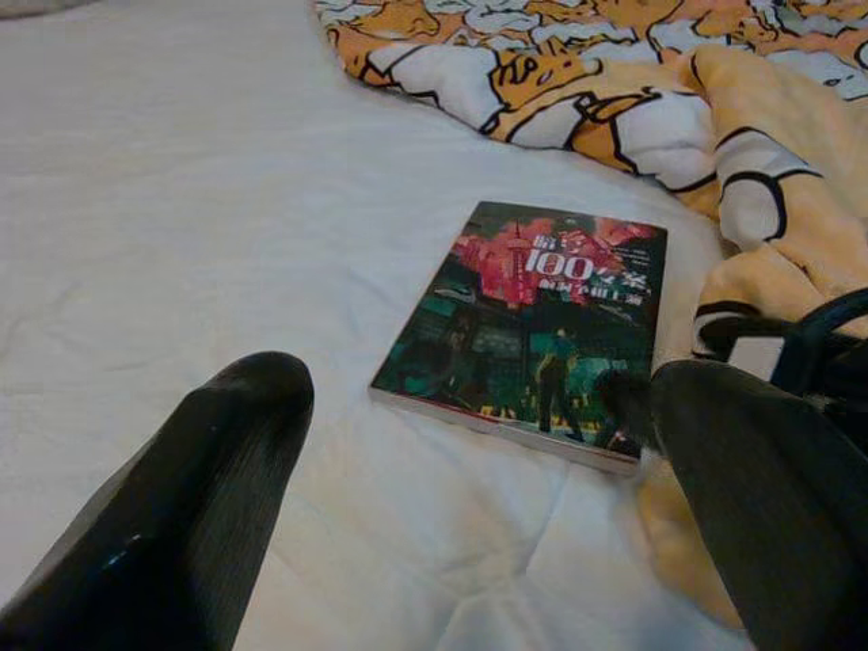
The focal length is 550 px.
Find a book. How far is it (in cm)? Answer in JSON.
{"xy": [529, 327], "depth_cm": 32.4}
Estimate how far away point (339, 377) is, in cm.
31.4
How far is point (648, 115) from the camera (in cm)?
43.5
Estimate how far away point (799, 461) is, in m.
0.065
